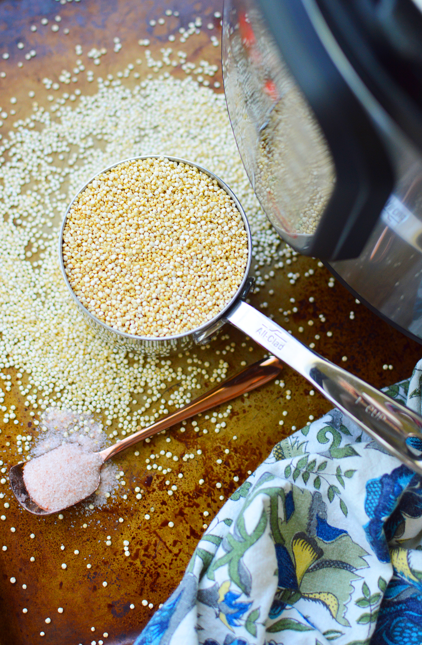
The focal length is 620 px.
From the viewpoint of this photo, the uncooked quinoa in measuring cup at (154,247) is 27.7 centimetres away.
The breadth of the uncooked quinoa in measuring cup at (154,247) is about 8.2 centimetres.
